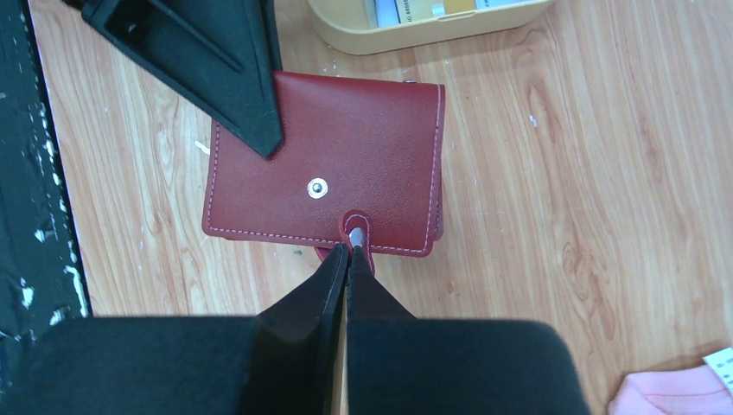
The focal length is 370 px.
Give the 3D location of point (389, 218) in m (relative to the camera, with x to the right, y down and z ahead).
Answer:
(0.011, 0.006, 0.162)

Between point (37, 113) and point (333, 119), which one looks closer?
point (333, 119)

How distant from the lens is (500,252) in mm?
284

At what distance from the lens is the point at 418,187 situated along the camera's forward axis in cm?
15.9

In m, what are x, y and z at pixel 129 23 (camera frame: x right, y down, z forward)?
(-0.094, -0.073, 0.148)

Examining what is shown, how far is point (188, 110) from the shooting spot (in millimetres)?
275

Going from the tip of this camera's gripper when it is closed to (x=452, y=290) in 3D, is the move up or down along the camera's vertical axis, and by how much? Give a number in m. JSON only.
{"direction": "down", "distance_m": 0.045}

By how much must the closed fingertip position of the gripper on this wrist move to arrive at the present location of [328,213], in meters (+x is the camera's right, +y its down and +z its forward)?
(-0.009, -0.016, 0.012)

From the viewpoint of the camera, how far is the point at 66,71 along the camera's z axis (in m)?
0.271

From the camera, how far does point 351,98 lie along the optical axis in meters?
0.155

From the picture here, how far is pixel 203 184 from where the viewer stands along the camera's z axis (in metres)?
0.274

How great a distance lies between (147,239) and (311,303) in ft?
0.771

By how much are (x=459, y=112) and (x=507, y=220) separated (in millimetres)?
90

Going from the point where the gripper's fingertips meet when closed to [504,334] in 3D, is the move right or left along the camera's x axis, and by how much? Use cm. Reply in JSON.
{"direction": "right", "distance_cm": 1.8}

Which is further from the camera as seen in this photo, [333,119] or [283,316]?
[333,119]

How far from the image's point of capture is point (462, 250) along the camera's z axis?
283mm

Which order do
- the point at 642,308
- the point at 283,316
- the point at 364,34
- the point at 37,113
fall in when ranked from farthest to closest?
the point at 642,308 → the point at 37,113 → the point at 364,34 → the point at 283,316

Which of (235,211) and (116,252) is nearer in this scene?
(235,211)

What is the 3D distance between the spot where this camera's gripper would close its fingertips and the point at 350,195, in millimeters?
26

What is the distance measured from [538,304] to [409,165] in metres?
0.196

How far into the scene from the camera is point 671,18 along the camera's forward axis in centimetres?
29.4

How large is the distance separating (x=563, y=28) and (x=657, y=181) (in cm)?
14.1

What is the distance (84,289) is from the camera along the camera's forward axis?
27.0 centimetres

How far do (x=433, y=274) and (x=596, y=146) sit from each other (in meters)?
0.163

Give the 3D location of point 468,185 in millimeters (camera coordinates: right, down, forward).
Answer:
(80, -15, 284)

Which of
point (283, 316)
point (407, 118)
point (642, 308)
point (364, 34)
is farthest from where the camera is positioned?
point (642, 308)

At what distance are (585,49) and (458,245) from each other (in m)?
0.184
